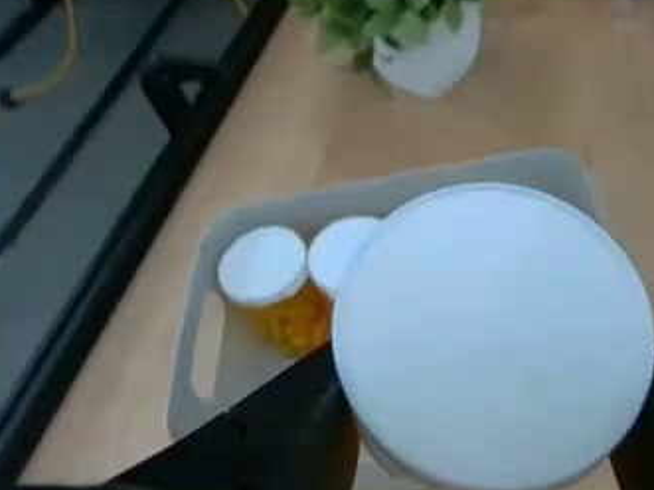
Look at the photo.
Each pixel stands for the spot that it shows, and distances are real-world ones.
- Euclidean distance the spot at (340,151) to the spot at (370,155): 2.3 cm.
- range to the spot at (455,180): 31.4 cm.
- deeper object, the spot at (556,451) vs the spot at (340,151): The spot at (340,151).
- the spot at (370,155) camera depth: 45.0 cm.
- the spot at (30,224) range from camera: 184.2 cm.
- the spot at (204,97)/the spot at (123,42) closer to camera: The spot at (204,97).
